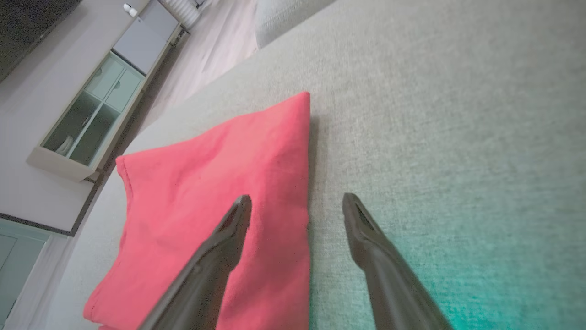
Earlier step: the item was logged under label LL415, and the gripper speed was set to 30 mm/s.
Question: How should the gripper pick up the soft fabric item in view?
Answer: Pinch a raised fold gently.

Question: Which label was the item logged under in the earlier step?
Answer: The item was logged under label LL415.

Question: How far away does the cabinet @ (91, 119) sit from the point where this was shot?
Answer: approximately 1.718 m

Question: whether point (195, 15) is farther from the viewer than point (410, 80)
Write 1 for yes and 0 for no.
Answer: 1

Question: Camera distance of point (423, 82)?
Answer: approximately 0.122 m

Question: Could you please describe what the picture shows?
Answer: The picture shows a tilted view of a room in which a gripper's two dark fingers are positioned above a grey upholstered surface with a red cloth lying on it.

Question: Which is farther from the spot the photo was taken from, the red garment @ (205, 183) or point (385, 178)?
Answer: the red garment @ (205, 183)

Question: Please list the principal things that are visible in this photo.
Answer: A red cloth, a grey upholstered surface, a low cabinet with glass panels, a wooden-looking floor and two dark gripper fingers are visible.

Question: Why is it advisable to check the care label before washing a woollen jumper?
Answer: The care label states the washing method that helps to prevent the wool from shrinking or being damaged.

